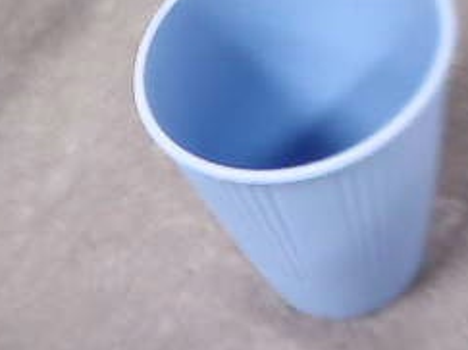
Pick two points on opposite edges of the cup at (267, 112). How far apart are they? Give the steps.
Actual size ≈ 8.0 cm
Endpoints: (135, 95), (440, 136)
Size in the image = √((440 - 135)² + (136 - 95)²) = 308 px
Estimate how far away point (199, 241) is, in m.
0.33
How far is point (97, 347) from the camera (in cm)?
32.7
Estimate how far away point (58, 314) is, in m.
0.34
